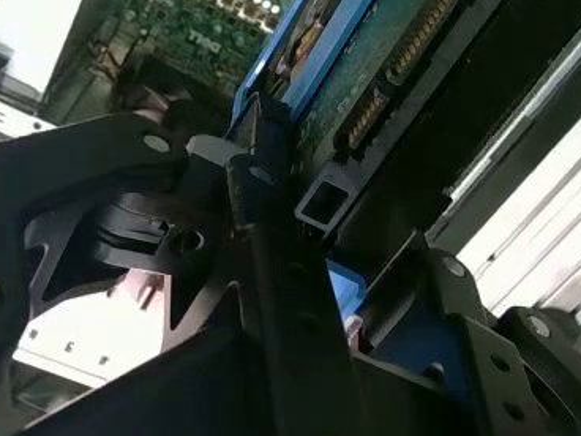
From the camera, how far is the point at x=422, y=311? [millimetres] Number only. 115
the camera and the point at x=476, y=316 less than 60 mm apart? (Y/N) N.
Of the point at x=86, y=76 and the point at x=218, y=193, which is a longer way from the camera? point at x=86, y=76
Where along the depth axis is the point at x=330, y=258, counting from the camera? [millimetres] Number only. 130
